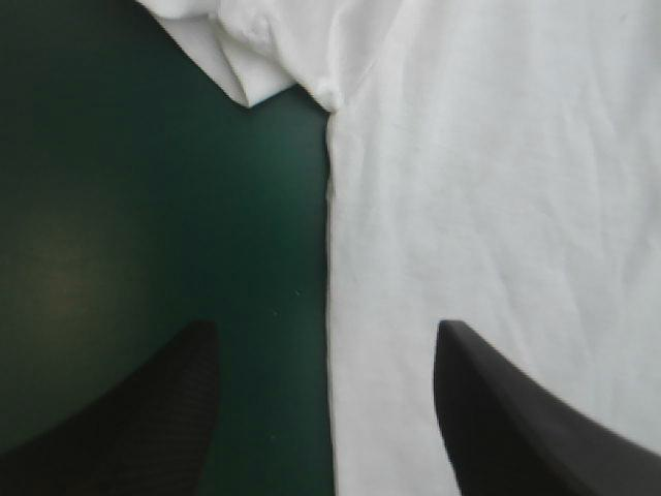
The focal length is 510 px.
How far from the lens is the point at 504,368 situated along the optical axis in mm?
94

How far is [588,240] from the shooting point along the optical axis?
23.2 centimetres

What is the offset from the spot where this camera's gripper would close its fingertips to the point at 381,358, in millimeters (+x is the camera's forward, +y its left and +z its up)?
(100, -22, -27)

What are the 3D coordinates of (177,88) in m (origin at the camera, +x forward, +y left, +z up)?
(0.223, 0.065, 0.058)

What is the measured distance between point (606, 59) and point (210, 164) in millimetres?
184

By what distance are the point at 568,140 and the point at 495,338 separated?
9.5cm

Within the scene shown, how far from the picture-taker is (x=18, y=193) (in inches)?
8.60

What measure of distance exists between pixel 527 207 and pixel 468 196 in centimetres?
2.7

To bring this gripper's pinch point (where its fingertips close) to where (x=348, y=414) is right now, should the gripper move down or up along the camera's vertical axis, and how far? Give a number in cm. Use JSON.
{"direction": "down", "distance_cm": 5.5}

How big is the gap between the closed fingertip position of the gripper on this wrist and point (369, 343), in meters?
0.109

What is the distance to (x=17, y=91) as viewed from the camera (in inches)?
8.56

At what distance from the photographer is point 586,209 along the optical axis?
232mm

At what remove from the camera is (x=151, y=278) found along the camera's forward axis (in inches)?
8.80

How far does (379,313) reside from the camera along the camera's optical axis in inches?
8.71

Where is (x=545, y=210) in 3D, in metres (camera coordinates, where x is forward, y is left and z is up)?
(0.231, -0.098, 0.006)

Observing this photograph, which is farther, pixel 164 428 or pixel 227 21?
pixel 227 21

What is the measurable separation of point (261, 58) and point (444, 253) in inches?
4.67

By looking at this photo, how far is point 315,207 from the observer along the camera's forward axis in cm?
22.7

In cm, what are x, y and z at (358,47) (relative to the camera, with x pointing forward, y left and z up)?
(22.3, -1.4, 7.6)

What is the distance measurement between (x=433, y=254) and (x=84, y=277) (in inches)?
6.03

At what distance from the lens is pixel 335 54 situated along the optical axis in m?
0.221

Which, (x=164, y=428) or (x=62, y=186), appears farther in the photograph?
(x=62, y=186)

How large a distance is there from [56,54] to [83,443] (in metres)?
0.197

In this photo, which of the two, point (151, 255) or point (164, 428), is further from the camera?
point (151, 255)

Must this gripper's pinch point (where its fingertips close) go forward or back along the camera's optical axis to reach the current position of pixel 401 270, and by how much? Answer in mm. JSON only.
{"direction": "forward", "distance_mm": 103}
